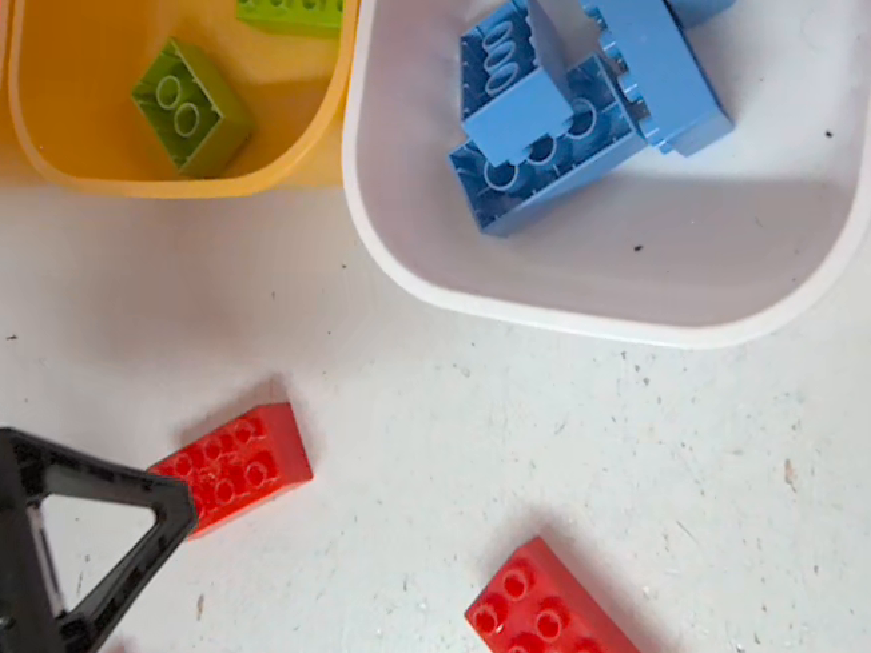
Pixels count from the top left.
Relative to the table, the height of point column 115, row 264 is 0.0 in.
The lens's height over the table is 12.2 in.
